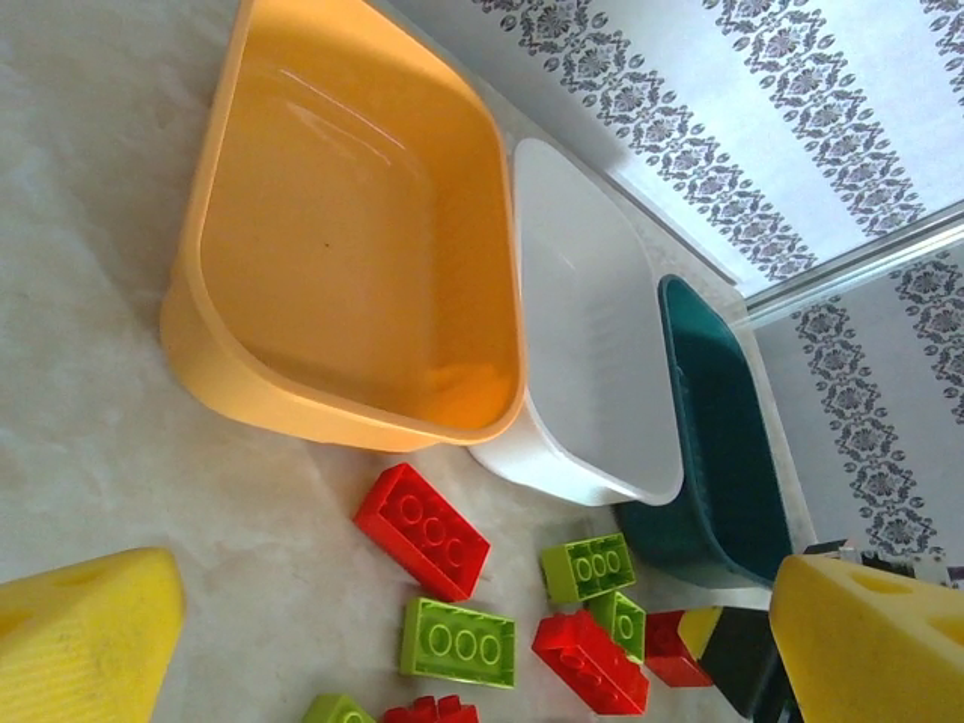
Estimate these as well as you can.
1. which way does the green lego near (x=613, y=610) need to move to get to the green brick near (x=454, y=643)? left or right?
Left.
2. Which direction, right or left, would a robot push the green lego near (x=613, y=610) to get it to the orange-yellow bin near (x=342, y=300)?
Left.
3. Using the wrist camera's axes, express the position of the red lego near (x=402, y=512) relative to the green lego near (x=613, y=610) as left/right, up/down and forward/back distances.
Left by 0.115 m, up by 0.074 m, back by 0.066 m.
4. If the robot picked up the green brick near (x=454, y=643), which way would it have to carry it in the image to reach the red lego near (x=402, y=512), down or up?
Up.
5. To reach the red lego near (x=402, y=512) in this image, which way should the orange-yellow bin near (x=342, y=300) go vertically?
Down.
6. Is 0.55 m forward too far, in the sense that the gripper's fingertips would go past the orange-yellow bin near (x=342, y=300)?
Yep.
